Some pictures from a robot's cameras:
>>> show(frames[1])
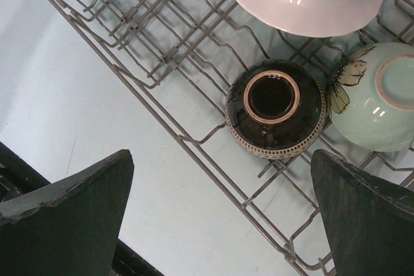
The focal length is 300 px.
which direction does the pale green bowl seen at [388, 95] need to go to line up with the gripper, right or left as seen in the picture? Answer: Left.
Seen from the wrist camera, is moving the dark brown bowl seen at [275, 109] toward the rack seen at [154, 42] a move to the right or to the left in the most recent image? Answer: Left.
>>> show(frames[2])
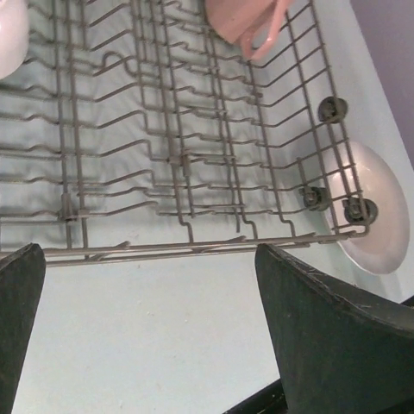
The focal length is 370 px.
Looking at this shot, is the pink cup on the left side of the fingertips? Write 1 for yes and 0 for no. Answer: 0
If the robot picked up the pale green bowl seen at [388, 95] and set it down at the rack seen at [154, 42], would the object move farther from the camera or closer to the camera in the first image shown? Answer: Farther.
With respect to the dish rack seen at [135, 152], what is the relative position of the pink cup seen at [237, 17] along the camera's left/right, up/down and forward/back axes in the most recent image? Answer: 11.9 centimetres to the right; 17.3 centimetres up; 6.5 centimetres forward.
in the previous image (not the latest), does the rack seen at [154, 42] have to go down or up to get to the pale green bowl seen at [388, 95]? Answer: Down.
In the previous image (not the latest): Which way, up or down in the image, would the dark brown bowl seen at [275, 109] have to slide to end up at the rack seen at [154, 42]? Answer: Up.
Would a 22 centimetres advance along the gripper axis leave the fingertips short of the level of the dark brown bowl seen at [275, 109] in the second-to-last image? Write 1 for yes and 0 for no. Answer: 0
